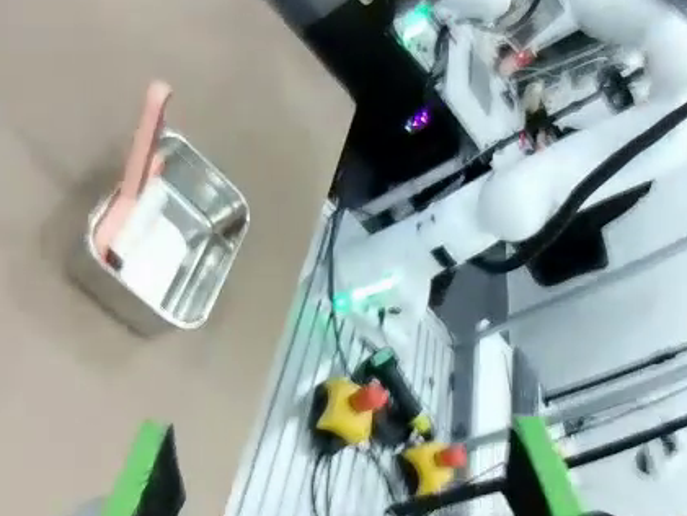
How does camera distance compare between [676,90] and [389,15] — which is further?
[389,15]

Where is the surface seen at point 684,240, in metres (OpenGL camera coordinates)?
(1.740, 0.094, -2.687)

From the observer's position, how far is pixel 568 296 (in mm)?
3027

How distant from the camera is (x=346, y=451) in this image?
0.874 metres

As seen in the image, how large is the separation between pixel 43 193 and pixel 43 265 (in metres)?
0.069

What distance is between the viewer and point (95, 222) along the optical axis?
44.0 cm

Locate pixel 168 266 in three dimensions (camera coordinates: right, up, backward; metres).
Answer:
(-0.168, -0.008, -0.556)

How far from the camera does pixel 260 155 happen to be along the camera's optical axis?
74.7 centimetres

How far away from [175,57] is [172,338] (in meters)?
0.366

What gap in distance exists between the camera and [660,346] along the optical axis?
102.73 inches

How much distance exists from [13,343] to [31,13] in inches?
14.02

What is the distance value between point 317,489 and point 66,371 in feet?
1.550

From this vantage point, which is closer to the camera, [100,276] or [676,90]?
[100,276]

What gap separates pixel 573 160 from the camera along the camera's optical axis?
0.786 metres

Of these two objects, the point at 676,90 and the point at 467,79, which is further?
the point at 467,79

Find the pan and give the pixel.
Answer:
(165, 229)

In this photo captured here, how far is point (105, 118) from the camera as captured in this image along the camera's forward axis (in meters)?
0.562

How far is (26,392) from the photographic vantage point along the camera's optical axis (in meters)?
0.393
